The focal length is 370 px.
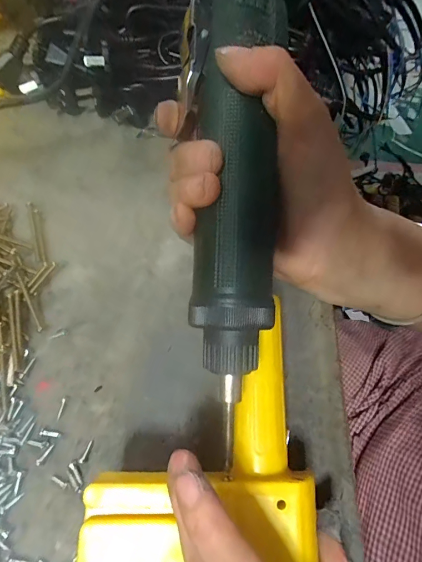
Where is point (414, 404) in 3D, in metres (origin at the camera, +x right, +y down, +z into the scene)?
(0.199, 0.122, 0.354)

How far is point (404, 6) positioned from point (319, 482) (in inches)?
16.85

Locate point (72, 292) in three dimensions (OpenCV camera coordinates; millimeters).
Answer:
(-104, 9, 276)

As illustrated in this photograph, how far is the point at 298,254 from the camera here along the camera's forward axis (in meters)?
0.191

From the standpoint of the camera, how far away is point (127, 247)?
291 mm

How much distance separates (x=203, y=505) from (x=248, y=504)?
46mm

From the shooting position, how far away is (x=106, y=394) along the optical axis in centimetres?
24.4

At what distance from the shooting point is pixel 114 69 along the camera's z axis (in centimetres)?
31.6

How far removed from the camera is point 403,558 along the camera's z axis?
27.9cm

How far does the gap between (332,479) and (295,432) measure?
3.3cm

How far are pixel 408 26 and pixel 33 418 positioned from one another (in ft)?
1.583

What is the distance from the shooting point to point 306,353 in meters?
0.255

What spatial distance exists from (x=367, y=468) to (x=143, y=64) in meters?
0.423

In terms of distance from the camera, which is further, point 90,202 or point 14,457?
point 90,202

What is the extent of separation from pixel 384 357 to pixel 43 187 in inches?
15.12

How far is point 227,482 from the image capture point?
17.4 centimetres

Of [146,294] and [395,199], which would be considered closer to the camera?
[146,294]

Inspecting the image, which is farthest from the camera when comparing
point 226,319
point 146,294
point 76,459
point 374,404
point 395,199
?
point 395,199

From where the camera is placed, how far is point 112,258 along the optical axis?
0.289 m

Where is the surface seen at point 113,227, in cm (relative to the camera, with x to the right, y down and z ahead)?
(-7.9, -4.3, 30.0)

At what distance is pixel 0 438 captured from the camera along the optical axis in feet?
0.755

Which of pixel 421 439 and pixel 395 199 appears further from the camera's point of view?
pixel 395 199

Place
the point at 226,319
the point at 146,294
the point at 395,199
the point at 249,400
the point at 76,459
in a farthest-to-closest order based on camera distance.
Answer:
the point at 395,199 > the point at 146,294 > the point at 76,459 > the point at 249,400 > the point at 226,319
